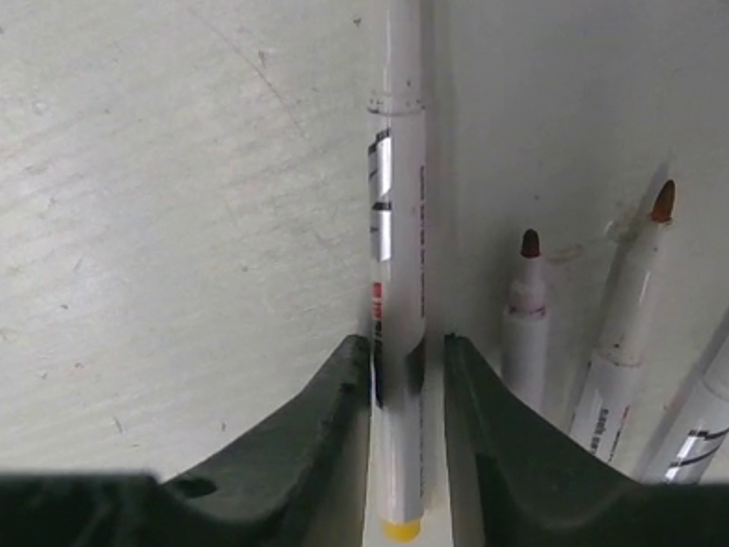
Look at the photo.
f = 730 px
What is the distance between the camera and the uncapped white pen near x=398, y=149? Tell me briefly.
From the lens, the uncapped white pen near x=398, y=149 is about 12.6 centimetres away.
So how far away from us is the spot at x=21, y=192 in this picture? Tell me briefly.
The spot at x=21, y=192 lies at roughly 14.7 centimetres from the camera.
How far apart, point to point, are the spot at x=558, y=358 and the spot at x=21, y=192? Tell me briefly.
distance from the spot at x=558, y=358 to the spot at x=21, y=192 is roughly 11.2 centimetres
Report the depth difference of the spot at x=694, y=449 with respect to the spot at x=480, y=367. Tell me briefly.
Relative to the spot at x=480, y=367, the spot at x=694, y=449 is further back by 2.1 centimetres.
